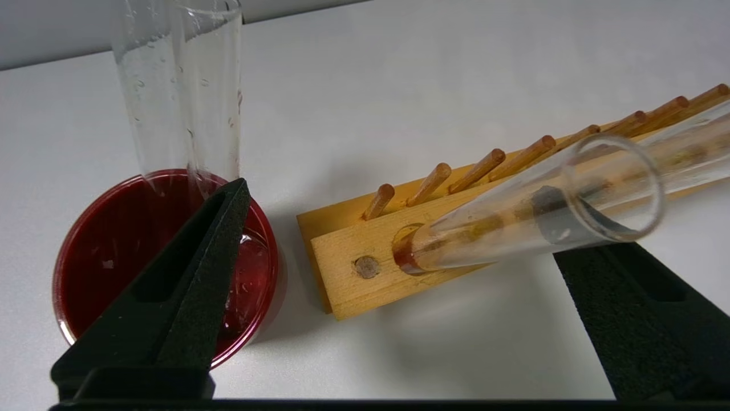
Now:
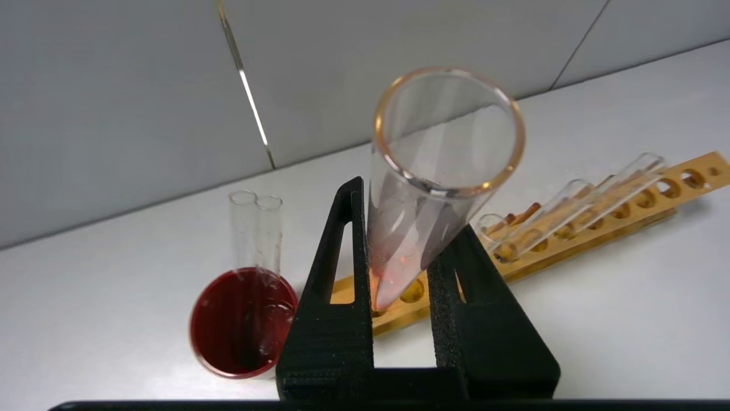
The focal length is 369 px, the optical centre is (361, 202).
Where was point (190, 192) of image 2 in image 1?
[93, 45]
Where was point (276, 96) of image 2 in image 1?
out of view
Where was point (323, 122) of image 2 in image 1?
out of view
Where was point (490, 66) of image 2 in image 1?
out of view
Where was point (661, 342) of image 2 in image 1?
out of view
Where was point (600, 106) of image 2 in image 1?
out of view
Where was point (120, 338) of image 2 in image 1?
out of view
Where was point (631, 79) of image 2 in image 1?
out of view
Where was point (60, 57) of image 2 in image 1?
out of view
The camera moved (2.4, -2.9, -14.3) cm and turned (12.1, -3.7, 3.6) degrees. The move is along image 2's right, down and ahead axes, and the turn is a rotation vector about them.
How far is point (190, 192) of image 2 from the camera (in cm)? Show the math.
Match in image 1: (93, 45)
Lens distortion: small
With the camera's turn undone = (93, 45) rotated by (-12.1, 3.7, -3.6) degrees = (136, 149)
Shift in x = 136 - 190 = -54 px
Pixels from centre = 136 - 361 = -225 px
Depth = (focal length · move right - pixels from centre · move ahead) / shift = (369 · 2.4 - (-225) · (-14.3)) / (-54) = (885.6 - 3217.5) / (-54) = -2331.9 / (-54) = 43.2 cm
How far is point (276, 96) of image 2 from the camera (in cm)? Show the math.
Match in image 1: out of view, so can't triangulate
Estimated depth ≈ 34.7 cm
